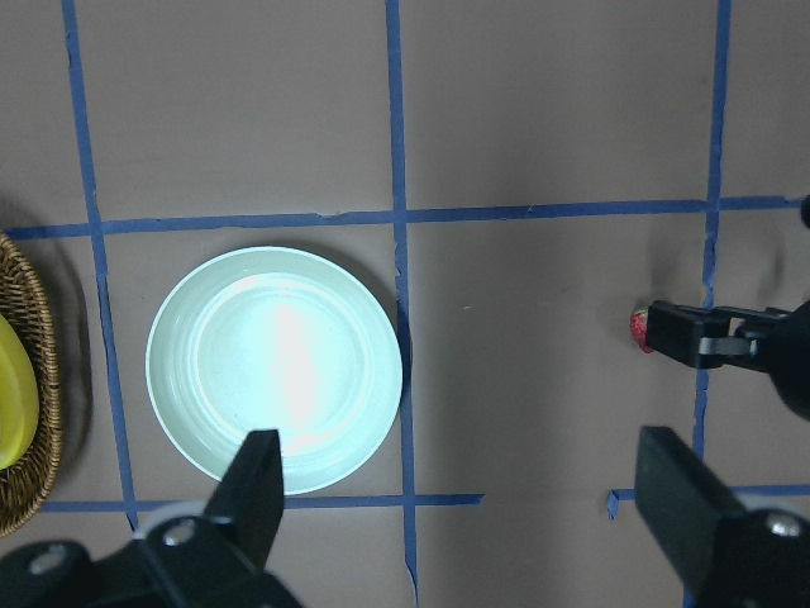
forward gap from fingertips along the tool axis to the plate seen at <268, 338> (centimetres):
30.0
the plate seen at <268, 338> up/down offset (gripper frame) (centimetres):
5.4 down
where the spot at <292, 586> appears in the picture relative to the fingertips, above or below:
below
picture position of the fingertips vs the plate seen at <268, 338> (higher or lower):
lower
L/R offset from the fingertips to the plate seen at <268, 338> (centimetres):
13.3 to the left
